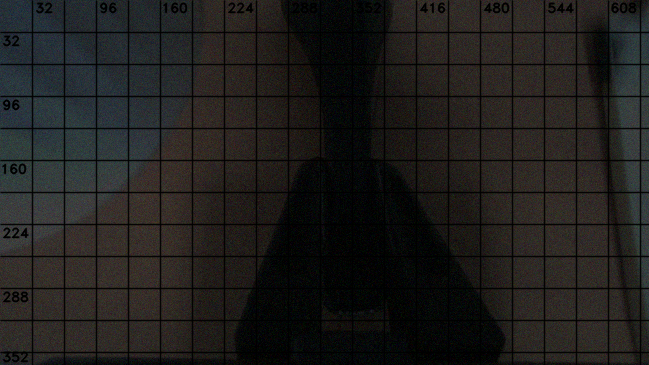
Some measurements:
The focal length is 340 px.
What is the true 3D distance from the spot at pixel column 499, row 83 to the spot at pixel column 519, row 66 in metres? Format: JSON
{"result_m": 0.013}
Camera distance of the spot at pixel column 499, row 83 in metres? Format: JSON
{"result_m": 0.152}
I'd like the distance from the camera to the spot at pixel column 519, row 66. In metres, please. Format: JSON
{"result_m": 0.153}
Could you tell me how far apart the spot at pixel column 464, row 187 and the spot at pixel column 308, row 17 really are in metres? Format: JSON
{"result_m": 0.098}
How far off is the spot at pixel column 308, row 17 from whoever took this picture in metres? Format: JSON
{"result_m": 0.143}
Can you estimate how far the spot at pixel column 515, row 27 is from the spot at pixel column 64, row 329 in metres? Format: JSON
{"result_m": 0.236}
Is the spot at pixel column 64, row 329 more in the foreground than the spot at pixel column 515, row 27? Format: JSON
{"result": true}
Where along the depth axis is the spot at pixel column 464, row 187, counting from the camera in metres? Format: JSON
{"result_m": 0.142}
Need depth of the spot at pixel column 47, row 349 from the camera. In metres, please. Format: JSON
{"result_m": 0.133}
